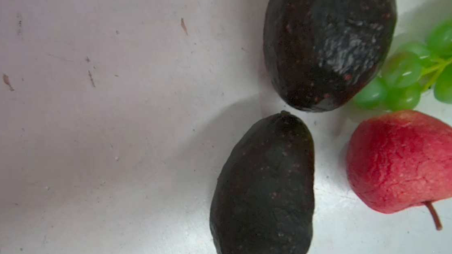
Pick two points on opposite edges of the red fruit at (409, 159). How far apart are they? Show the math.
Real size ≈ 5.0 cm
Opposite edges: (394, 212), (423, 114)
Size in pixels = √((423 - 394)² + (212 - 114)²) = 102 px
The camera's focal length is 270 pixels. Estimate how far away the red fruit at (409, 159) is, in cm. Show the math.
Depth = focal length · real size / size in pixels = 270 · 5.0 / 102 = 13.2 cm
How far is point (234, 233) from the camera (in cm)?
13.7
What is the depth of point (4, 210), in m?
0.192
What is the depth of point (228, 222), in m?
0.139
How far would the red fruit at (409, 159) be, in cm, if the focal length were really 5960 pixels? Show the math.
Depth = focal length · real size / size in pixels = 5960 · 5.0 / 102 = 292.2 cm
